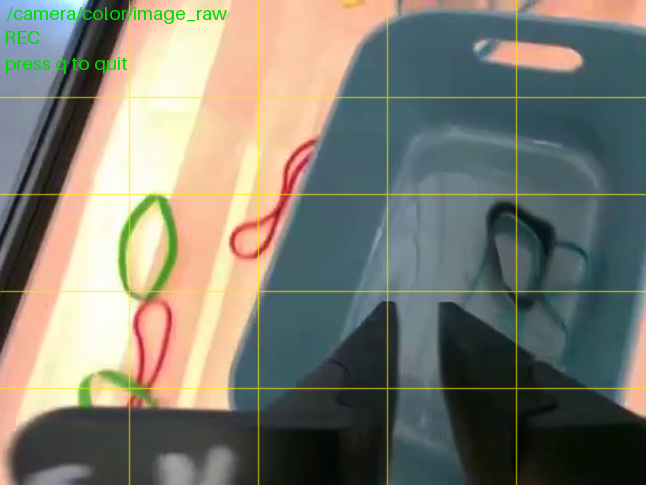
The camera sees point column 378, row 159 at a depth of 23.4 centimeters.
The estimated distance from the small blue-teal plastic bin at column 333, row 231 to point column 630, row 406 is 16.4 centimeters.
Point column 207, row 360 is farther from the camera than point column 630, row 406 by 7.7 centimeters.
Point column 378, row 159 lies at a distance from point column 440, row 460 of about 15.3 centimeters.
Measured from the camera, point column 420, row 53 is 20.8 centimeters away.
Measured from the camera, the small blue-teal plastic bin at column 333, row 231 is 21.2 centimeters away.
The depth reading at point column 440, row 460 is 19.8 centimeters.
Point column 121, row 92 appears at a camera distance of 35.6 centimeters.
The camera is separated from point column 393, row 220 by 24.9 centimeters.
